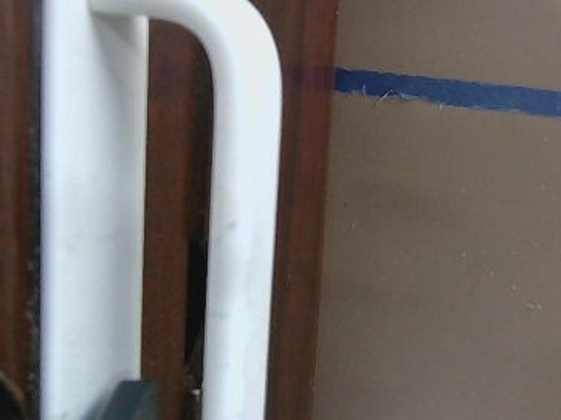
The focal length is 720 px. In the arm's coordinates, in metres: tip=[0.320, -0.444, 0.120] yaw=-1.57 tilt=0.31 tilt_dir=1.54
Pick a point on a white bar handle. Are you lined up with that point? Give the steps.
White bar handle: at (237, 219)
Spot straight below the gripper: (451, 252)
Offset right in the picture: about -0.013 m
Offset up in the picture: about 0.047 m
Picture right, in the arm's axes = (cos(yaw), sin(yaw)) = (cos(-1.57), sin(-1.57)) = (0.001, -1.000)
Picture up, in the arm's axes = (-sin(yaw), cos(yaw)) = (1.000, 0.001)
Move = offset right * picture right + offset up * picture up = -0.013 * (0.001, -1.000) + 0.047 * (1.000, 0.001) = (0.047, 0.013) m
New position = tip + move = (0.320, -0.444) + (0.047, 0.013) = (0.367, -0.431) m
Distance to move = sqrt(0.047^2 + 0.013^2) = 0.049 m
Lined up (within 0.02 m)? 0.049 >= 0.02, so no
